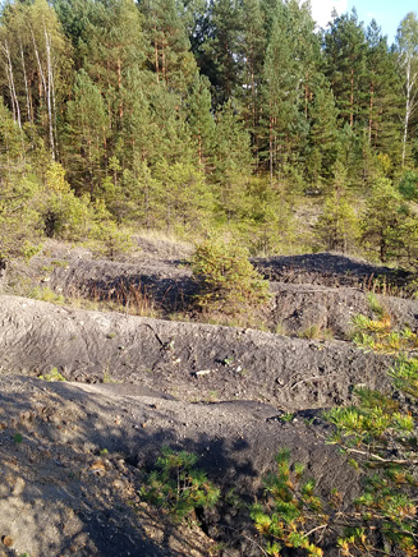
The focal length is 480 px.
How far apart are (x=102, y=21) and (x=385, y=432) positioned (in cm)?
2944

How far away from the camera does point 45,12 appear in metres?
26.6

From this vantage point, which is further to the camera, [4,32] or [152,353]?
[4,32]

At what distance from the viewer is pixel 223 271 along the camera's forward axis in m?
8.64

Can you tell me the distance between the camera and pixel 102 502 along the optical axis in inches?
143

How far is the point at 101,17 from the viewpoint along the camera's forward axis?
26.5 meters

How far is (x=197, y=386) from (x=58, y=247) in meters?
8.21

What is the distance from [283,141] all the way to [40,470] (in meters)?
25.5

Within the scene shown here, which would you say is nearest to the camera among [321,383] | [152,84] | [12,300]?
[321,383]

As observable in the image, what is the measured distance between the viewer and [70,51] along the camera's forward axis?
28.6 meters

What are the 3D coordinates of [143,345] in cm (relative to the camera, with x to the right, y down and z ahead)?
(-104, 107, 745)

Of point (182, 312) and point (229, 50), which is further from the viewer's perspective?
point (229, 50)

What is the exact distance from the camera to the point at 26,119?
91.1 feet

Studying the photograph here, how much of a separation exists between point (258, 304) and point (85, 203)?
30.1ft

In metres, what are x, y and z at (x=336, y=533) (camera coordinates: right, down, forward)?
(0.92, 1.85, 3.43)

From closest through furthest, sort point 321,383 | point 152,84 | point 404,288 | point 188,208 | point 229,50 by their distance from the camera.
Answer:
point 321,383 → point 404,288 → point 188,208 → point 152,84 → point 229,50

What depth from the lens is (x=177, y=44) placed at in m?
29.3

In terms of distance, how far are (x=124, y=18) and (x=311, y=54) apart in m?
11.2

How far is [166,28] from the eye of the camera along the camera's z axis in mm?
28852

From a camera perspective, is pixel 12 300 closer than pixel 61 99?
Yes

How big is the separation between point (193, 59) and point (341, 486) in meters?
29.4

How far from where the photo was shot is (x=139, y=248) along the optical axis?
14.4m

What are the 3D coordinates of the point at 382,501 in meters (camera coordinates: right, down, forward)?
(0.80, 1.03, 2.21)
